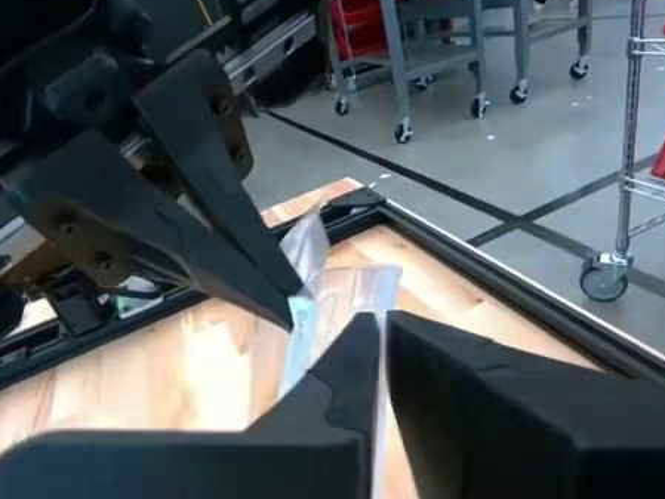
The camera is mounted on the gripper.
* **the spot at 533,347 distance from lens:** 37.8 cm
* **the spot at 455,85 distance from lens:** 378.2 cm
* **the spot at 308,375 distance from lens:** 7.4 cm
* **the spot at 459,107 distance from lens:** 335.5 cm
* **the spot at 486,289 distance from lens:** 45.2 cm
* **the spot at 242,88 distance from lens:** 17.1 cm
